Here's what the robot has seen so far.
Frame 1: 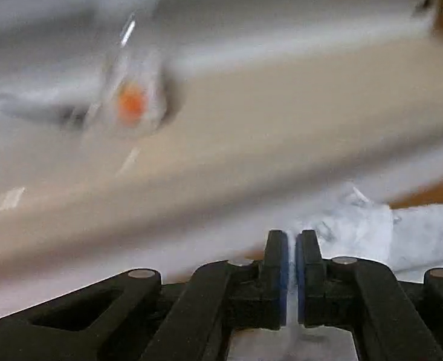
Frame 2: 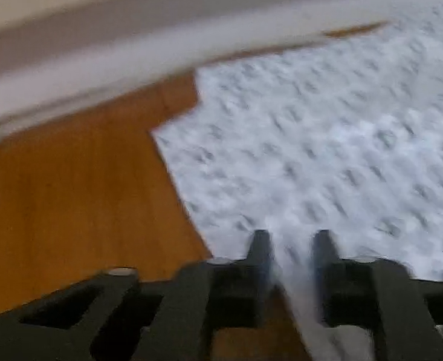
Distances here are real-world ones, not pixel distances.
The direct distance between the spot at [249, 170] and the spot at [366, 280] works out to 156 millimetres.
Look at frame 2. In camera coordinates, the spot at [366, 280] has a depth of 100 millimetres.
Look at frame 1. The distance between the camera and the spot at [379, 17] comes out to 399 millimetres.
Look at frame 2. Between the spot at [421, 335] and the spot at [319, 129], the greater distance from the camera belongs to the spot at [319, 129].
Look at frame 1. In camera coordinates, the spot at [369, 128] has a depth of 281 millimetres.
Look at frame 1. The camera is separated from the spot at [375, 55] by 373 millimetres.
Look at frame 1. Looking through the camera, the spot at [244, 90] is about 331 millimetres away.
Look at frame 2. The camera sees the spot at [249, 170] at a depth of 253 millimetres.
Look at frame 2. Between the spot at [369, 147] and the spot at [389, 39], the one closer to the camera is the spot at [369, 147].
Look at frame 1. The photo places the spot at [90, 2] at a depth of 272 millimetres.
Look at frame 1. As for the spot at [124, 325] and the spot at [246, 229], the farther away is the spot at [246, 229].
